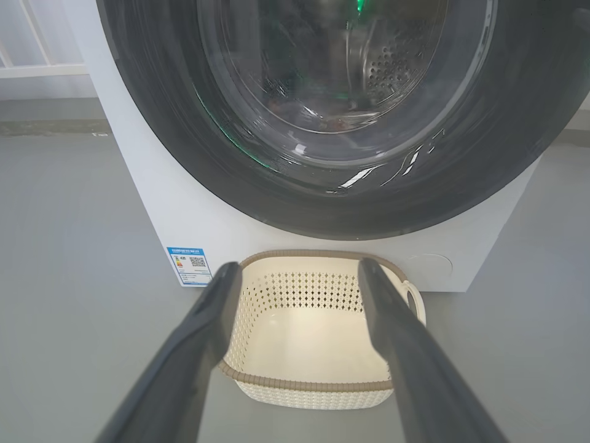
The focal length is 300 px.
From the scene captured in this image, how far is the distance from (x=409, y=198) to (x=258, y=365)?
0.356 meters

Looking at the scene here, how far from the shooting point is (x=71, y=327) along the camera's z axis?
22.31 inches

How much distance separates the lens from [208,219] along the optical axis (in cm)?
49.0

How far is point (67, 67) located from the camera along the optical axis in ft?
3.213

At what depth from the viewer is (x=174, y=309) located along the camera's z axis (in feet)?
1.939

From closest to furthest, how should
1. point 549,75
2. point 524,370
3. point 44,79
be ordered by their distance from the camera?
point 549,75, point 524,370, point 44,79

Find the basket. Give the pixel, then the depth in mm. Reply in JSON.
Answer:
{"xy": [308, 344], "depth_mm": 526}

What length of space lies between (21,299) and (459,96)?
84.3cm

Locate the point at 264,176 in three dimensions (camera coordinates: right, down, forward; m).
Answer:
(-0.039, -0.059, 0.395)

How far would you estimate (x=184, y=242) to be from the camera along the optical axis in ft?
1.736

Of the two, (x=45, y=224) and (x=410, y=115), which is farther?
(x=45, y=224)

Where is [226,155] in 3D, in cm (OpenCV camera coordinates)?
(-8.6, -8.3, 38.1)

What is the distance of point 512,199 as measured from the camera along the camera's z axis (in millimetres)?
419

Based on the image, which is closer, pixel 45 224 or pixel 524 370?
pixel 524 370

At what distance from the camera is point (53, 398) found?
1.547ft

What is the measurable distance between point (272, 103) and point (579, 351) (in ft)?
2.105

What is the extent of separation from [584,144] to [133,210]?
5.063 feet

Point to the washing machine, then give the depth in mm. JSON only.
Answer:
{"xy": [155, 203], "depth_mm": 479}

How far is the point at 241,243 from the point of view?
519mm
